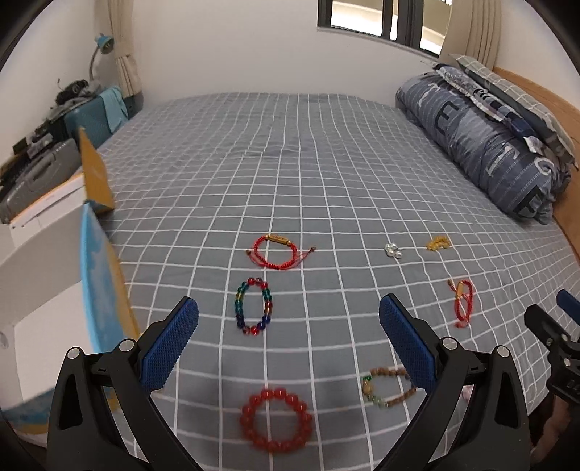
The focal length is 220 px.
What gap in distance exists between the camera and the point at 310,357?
0.217 meters

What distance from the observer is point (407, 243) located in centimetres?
34.5

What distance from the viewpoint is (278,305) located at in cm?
26.0

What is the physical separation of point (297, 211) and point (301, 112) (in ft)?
2.131

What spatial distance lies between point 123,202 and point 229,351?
41.6cm

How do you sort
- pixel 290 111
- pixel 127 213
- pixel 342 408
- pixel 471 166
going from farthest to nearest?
pixel 290 111 → pixel 471 166 → pixel 127 213 → pixel 342 408

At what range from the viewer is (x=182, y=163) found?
529 mm

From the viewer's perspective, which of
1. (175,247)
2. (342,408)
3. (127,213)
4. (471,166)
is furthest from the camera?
(471,166)

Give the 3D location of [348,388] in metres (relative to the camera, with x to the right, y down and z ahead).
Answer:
(0.063, 0.159, 0.190)

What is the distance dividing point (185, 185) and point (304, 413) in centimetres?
47.2

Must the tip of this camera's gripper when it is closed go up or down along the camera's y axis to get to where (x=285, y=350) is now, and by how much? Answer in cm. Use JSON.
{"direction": "down", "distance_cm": 8.8}

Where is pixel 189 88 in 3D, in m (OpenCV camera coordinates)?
(-0.519, -0.781, 0.890)

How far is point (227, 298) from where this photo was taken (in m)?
0.263

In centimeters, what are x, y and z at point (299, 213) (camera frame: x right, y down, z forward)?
(1.9, -4.3, 39.0)

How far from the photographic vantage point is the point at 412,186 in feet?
1.659

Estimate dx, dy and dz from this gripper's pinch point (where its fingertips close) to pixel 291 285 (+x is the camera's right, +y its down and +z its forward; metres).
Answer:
(0.005, 0.025, 0.150)

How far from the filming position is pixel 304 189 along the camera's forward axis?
45.2 cm

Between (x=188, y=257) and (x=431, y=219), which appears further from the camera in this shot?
(x=431, y=219)

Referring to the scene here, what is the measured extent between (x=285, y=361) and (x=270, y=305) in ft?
0.229

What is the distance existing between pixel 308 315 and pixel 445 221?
1.225ft

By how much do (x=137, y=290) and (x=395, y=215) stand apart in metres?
0.461

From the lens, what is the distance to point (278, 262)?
308 millimetres

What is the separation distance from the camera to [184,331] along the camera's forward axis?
0.090 m

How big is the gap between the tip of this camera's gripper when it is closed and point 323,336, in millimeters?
134

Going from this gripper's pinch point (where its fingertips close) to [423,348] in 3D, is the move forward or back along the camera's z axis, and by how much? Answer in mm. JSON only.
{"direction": "back", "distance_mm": 67}

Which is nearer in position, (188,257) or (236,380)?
(236,380)
